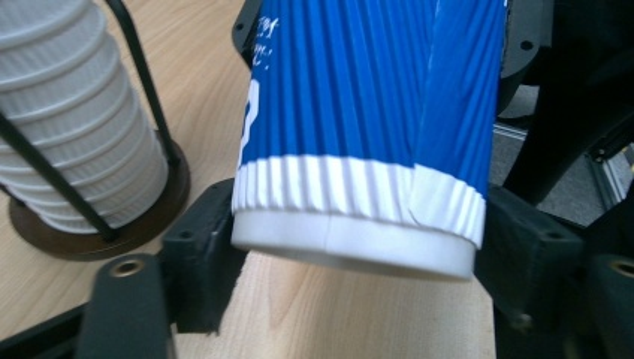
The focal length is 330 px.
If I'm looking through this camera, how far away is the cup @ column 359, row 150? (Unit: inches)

Roughly 2.3 inches

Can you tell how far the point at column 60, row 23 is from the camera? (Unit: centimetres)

Roughly 11.8 centimetres

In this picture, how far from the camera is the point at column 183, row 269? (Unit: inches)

Roughly 2.7 inches

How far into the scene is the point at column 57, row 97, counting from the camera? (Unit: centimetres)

Roughly 13.0 centimetres

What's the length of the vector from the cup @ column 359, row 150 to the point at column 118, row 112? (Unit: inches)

Roughly 5.8 inches

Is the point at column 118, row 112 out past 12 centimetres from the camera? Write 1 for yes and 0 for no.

1

